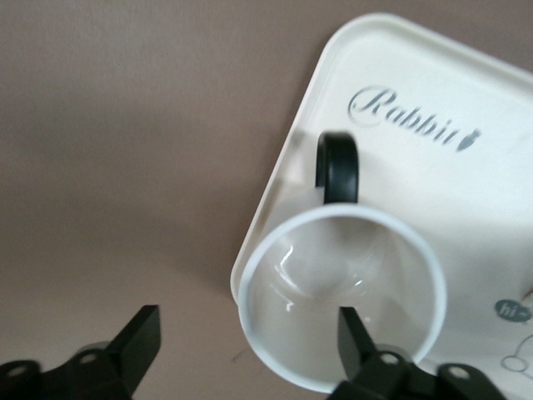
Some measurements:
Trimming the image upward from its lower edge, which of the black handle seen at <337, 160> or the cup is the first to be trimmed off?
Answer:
the cup
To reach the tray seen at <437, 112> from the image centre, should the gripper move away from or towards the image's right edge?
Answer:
towards
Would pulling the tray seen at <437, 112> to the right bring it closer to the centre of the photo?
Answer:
no
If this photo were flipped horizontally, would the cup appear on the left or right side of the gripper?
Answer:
left
